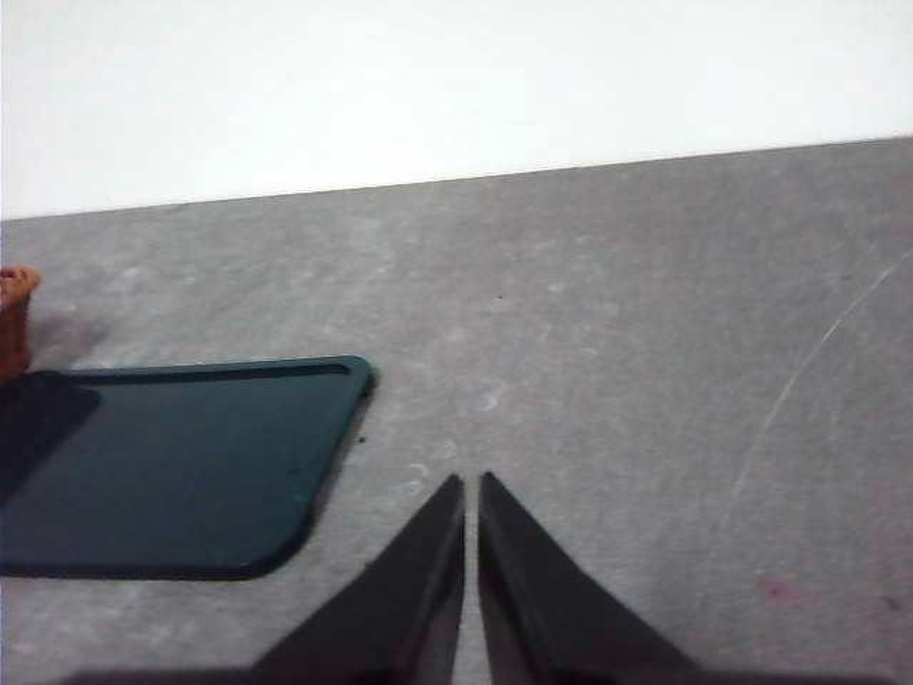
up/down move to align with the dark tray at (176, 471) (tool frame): 0.114 metres down
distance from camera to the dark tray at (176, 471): 0.339 metres
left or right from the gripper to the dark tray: Left
